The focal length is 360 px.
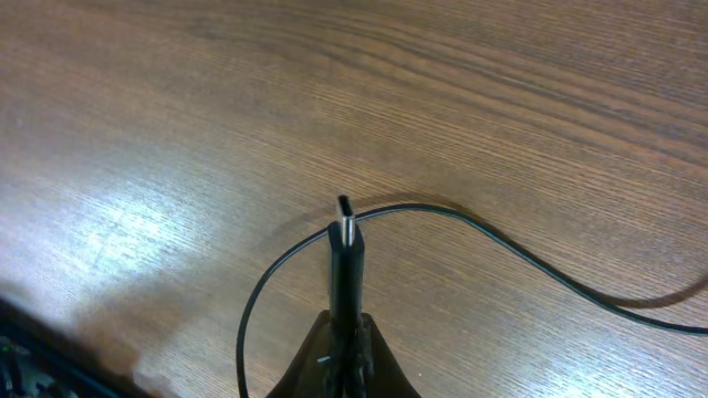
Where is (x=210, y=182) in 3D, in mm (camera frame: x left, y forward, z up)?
(113, 289, 13)

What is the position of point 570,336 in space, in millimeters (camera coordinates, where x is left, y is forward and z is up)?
(-136, 221, -86)

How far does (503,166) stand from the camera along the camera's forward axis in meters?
0.227

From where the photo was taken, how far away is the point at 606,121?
0.210m

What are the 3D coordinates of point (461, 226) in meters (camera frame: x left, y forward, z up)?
(-0.073, 0.236, -0.018)

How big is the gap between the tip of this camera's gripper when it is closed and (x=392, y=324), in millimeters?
169

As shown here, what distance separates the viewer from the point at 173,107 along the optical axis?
296 mm

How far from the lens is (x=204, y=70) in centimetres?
28.6

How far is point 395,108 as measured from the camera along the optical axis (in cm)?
24.4

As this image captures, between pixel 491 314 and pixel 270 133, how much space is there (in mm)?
201

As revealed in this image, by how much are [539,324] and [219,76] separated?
28.9 centimetres

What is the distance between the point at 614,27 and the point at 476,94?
8.3 cm

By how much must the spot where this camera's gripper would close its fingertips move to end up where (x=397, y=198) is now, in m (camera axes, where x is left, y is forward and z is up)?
(-0.032, 0.152, 0.035)

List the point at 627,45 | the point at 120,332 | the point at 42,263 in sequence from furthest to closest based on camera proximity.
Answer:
the point at 42,263
the point at 120,332
the point at 627,45

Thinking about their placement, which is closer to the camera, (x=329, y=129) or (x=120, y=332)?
(x=329, y=129)

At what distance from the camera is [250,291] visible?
0.283 meters

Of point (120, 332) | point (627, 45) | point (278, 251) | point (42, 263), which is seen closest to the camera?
point (627, 45)

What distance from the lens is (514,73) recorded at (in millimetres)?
223

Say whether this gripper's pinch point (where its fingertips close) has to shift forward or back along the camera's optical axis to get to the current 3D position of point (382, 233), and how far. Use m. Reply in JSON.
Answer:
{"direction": "forward", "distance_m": 0.156}

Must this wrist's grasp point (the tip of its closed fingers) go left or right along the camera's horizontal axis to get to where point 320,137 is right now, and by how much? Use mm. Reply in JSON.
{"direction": "left", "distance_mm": 22}

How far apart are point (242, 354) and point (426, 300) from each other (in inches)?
6.12

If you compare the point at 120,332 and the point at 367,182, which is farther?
the point at 120,332

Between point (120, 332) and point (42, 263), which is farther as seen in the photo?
point (42, 263)

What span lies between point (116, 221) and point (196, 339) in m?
0.127

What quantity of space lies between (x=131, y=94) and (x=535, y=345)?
1.203 ft

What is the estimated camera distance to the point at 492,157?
0.228 metres

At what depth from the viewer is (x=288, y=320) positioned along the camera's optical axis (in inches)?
10.82
